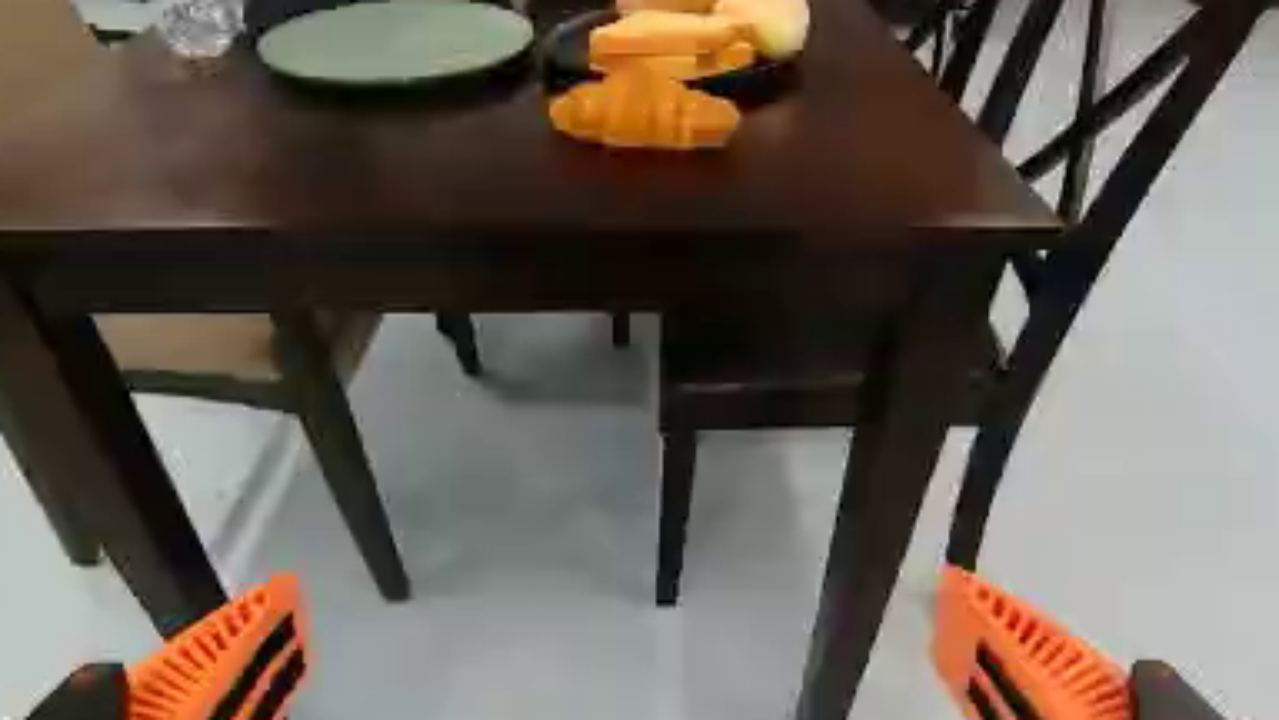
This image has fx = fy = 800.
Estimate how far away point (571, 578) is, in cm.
112.9
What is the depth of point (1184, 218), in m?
2.00
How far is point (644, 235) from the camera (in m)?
0.49
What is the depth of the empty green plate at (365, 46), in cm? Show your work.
Actual size ≈ 24.7 cm
Endpoints: (258, 46), (531, 46)
Size in the image = 531 − 258 = 273 px
Distance = focal length × actual size ÷ size in the image = 800 × 24.7 ÷ 273 = 72.4 cm
